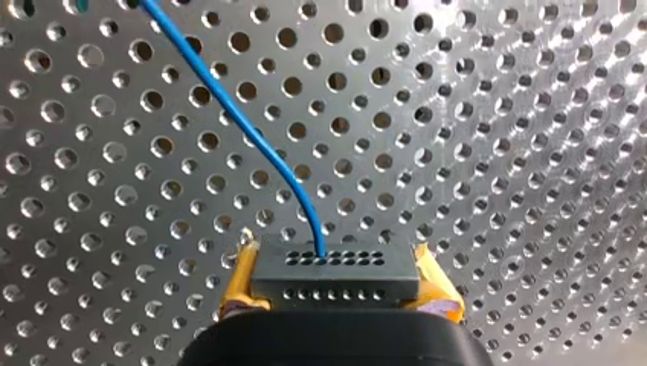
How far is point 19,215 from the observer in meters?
0.20

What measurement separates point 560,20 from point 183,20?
0.17 meters

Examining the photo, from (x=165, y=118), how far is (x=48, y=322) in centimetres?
11.8

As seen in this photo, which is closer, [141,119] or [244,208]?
[141,119]

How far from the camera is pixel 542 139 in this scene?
0.23 m

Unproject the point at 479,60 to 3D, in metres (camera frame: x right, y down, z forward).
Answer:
(0.071, -0.063, 0.213)

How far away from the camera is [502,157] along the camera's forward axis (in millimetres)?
232

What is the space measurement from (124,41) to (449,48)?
0.14 m

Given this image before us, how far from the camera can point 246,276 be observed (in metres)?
0.12

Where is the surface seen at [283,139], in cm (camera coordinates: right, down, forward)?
(-2.0, -2.6, 21.2)

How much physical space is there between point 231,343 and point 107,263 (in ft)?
0.55

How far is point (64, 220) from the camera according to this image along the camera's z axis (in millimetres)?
211

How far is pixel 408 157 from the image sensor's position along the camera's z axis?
0.735 ft

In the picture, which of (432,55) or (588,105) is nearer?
(432,55)

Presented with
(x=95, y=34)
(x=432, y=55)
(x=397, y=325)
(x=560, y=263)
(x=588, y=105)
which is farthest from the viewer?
(x=560, y=263)

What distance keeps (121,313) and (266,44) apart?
0.15 meters

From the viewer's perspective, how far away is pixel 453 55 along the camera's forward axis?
8.29 inches

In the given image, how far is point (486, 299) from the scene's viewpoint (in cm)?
26.1

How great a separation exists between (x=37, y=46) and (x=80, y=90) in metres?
0.02

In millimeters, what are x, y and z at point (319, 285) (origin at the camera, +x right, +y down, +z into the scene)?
(-1, 22, 111)

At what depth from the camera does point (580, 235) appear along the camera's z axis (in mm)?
256

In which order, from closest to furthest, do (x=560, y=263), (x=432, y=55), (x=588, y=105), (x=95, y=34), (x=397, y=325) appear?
1. (x=397, y=325)
2. (x=95, y=34)
3. (x=432, y=55)
4. (x=588, y=105)
5. (x=560, y=263)
